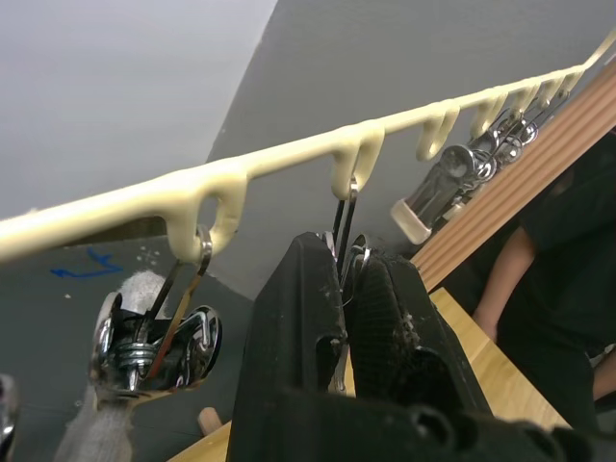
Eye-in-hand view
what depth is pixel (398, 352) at About 0.066 m
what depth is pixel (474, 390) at About 0.062 m
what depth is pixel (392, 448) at About 0.048 m
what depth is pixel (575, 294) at About 0.805 m
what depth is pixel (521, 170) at About 0.417 m
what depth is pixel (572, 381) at About 0.835 m
